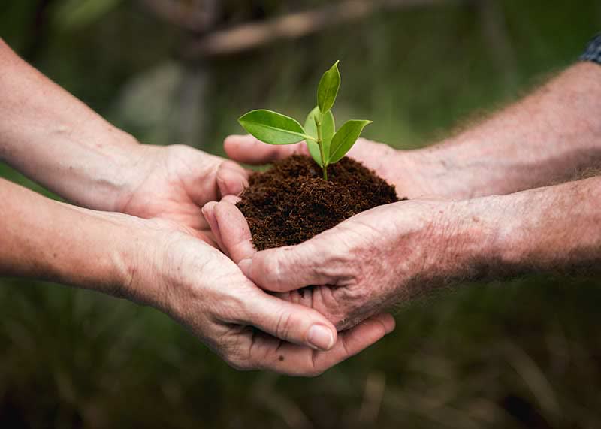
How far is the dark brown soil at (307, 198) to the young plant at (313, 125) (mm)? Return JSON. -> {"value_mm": 75}
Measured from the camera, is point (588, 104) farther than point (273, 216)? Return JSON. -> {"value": true}
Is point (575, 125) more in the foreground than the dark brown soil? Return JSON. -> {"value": false}
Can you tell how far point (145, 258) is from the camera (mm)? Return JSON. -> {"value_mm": 589}
